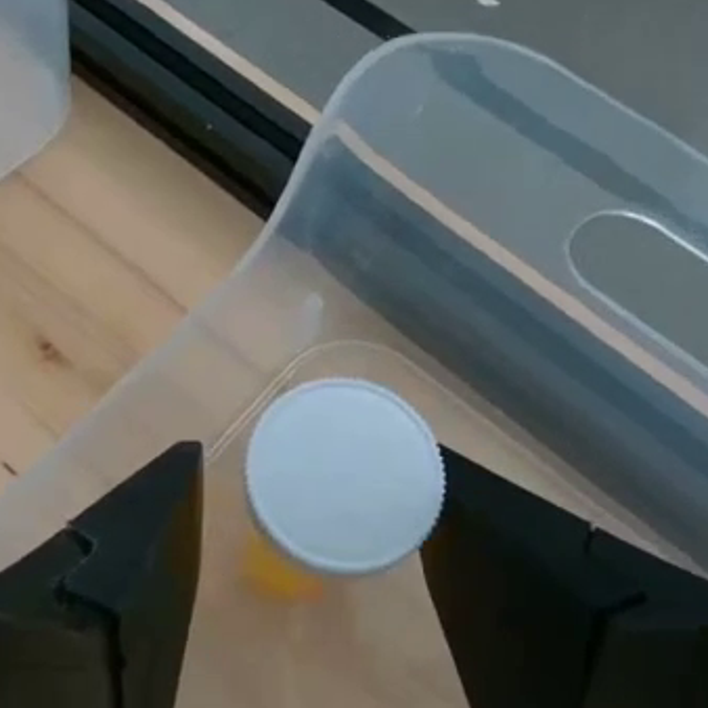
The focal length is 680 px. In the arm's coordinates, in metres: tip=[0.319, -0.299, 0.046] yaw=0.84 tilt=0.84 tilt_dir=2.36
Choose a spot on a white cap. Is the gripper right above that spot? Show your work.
White cap: pixel (346, 476)
Where the gripper would land: (319, 467)
Error right in the picture ≈ -0.002 m
Error up in the picture ≈ -0.011 m
Picture right, in the arm's axes = (cos(yaw), sin(yaw)) = (cos(0.84), sin(0.84)) = (0.667, 0.745)
Picture up, in the arm's axes = (-sin(yaw), cos(yaw)) = (-0.745, 0.667)
Move = error right · picture right + error up · picture up = -0.002 · (0.667, 0.745) + (-0.011) · (-0.745, 0.667) = (0.007, -0.009) m
Goal = tip + move = (0.319, -0.299) + (0.007, -0.009) = (0.326, -0.308) m
Distance to move = √(0.007² + (-0.009)²) = 0.011 m
Lined up (within 0.02 m)? 0.011 < 0.02, so yes
